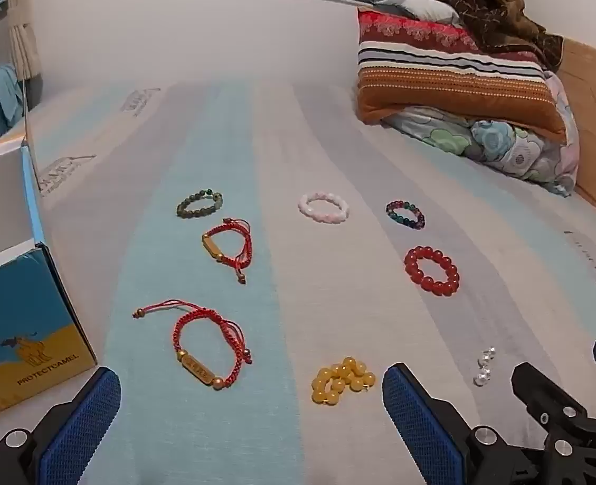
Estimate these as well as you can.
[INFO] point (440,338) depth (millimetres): 272
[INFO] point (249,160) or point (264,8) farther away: point (264,8)
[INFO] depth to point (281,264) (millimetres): 321
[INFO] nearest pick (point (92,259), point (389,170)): point (92,259)
